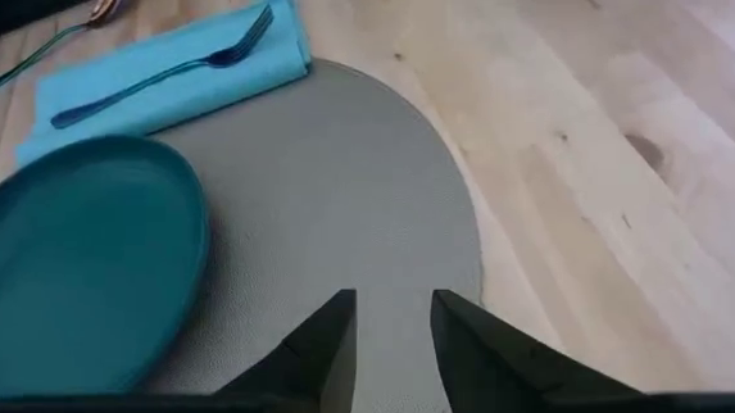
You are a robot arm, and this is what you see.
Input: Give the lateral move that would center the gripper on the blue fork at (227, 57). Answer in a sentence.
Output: To be in line with the blue fork at (227, 57), the fingertips should slide 11.1 centimetres to the left.
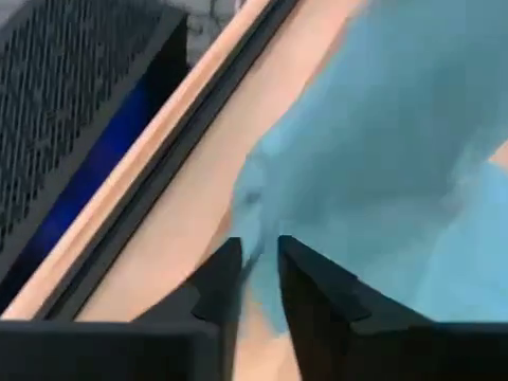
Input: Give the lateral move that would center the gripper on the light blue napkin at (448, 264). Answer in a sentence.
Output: To be in line with the light blue napkin at (448, 264), the fingertips should slide 14.8 centimetres to the right.
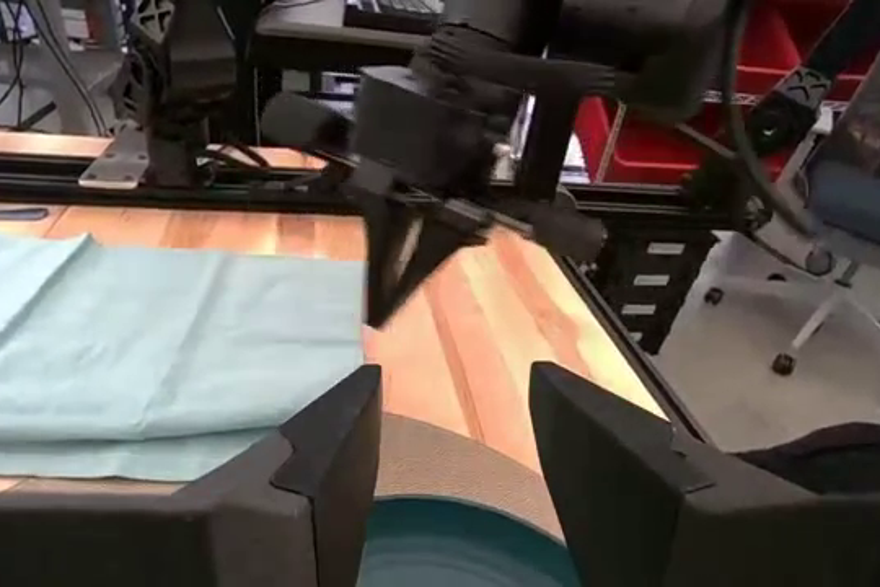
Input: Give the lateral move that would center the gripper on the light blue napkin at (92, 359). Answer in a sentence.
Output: To be in line with the light blue napkin at (92, 359), the fingertips should slide 21.1 centimetres to the left.
